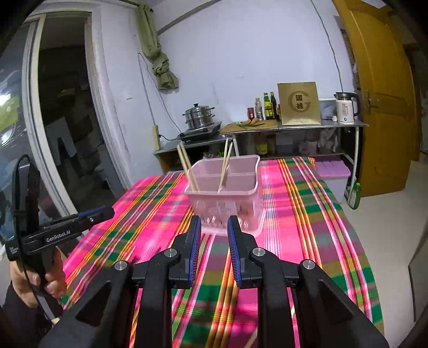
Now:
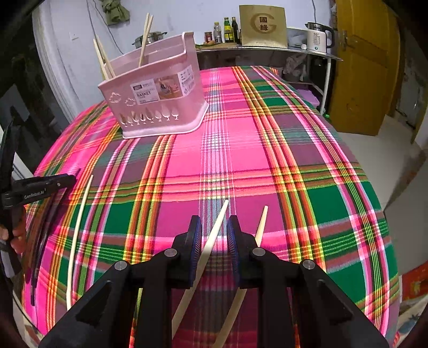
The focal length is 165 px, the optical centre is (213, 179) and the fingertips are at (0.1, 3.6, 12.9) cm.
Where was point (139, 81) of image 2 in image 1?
[223, 200]
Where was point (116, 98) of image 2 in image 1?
[201, 206]
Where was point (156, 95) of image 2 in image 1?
[235, 212]
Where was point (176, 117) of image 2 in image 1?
[246, 227]
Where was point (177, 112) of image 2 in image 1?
[247, 223]
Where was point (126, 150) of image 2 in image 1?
[206, 243]
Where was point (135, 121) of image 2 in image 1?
[214, 223]
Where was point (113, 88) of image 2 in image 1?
[200, 199]
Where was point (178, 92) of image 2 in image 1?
[251, 213]
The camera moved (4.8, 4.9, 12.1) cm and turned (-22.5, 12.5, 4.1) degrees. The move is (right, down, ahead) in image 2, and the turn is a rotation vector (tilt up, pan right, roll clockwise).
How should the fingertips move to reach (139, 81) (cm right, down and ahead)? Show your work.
Match in image 1: (223, 200)
Lens distortion: too large to triangulate
Depth ≈ 16.8 cm
Right of the camera ≈ -9.5 cm
Down from the camera ≈ -12.6 cm
Offset = (right, down, depth) - fingertips = (-9.5, -12.6, 16.8) - (0.1, 3.6, 12.9) = (-9.6, -16.2, 3.9) cm
Between the fingers? no
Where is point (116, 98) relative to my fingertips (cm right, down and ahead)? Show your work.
Match in image 1: (201, 206)
Lens distortion: too large to triangulate
Depth ≈ 19.3 cm
Right of the camera ≈ -14.3 cm
Down from the camera ≈ -12.1 cm
Offset = (right, down, depth) - fingertips = (-14.3, -12.1, 19.3) - (0.1, 3.6, 12.9) = (-14.4, -15.7, 6.4) cm
Between the fingers? no
